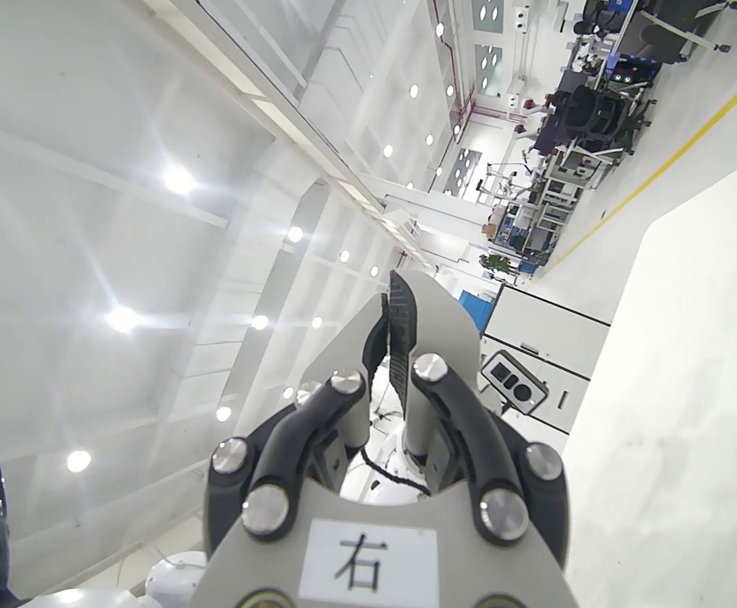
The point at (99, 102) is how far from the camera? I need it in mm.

1996 millimeters

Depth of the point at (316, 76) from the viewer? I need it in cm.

330.4 centimeters

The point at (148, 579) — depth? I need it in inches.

19.8 inches

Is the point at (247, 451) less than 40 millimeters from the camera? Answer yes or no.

no

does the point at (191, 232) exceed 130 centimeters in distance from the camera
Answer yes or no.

yes

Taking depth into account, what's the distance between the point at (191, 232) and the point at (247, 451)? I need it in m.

3.383 meters

